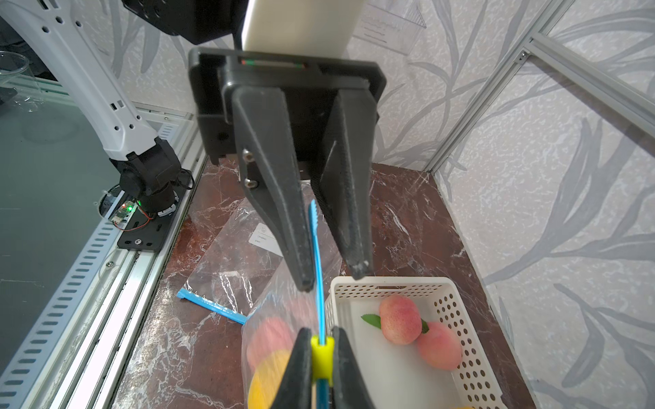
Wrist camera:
<question>How wide is the peach seen at column 401, row 324 from the gripper's point of view, in millimeters? Format: JSON</question>
<answer>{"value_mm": 68}</answer>
<question>Quick one: depth of the peach seen at column 401, row 324, in millimeters? Format: JSON</question>
<answer>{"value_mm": 393}</answer>
